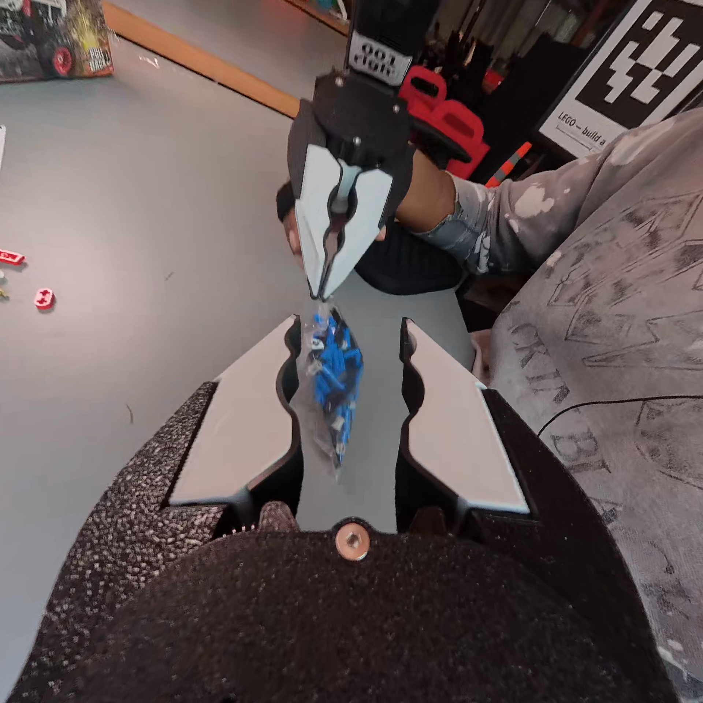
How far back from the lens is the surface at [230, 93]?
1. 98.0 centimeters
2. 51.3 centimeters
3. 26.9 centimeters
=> 2.
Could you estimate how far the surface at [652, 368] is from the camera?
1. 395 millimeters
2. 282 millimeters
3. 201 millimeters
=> 3.
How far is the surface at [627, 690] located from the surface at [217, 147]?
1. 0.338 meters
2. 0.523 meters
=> 2.
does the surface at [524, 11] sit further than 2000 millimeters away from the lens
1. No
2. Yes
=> 2.
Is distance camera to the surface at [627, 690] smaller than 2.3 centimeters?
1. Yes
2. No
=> 2.
